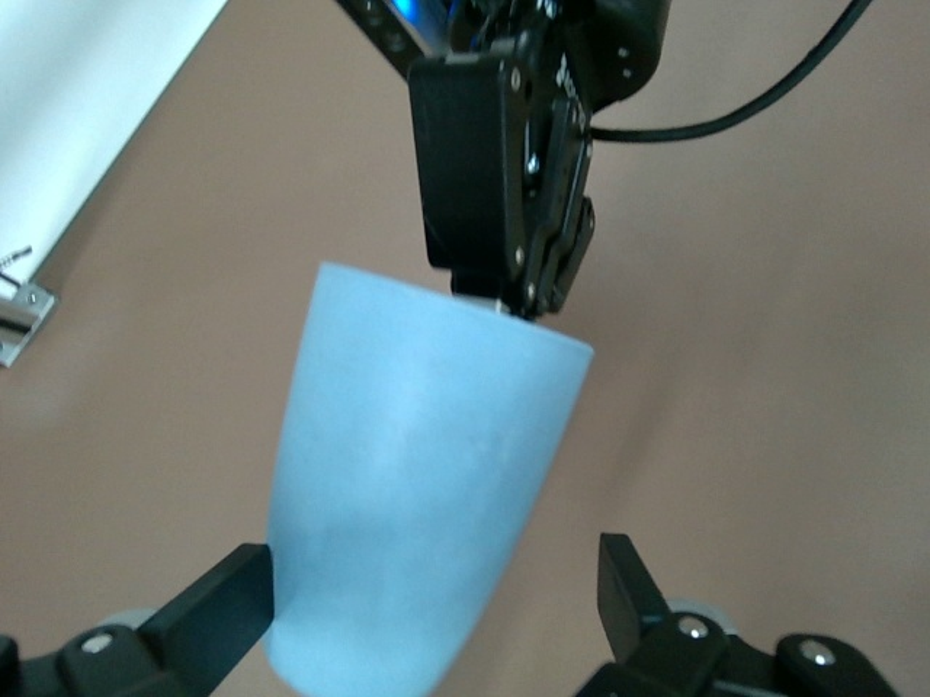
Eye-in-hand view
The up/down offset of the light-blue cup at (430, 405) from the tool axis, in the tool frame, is 5 centimeters up.
